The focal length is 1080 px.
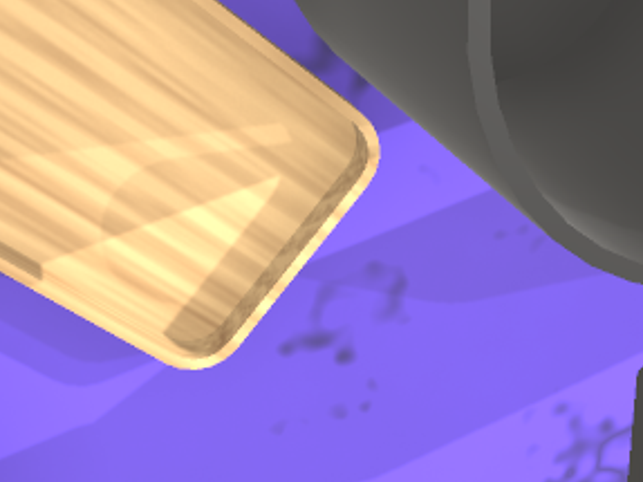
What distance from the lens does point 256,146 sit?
0.236 m

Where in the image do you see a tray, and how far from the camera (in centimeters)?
(66, 104), 22.1 centimeters

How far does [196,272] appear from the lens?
9.62 inches

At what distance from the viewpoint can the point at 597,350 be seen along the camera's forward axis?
0.952ft

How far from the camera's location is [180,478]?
0.269 m

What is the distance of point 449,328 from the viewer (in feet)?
0.898
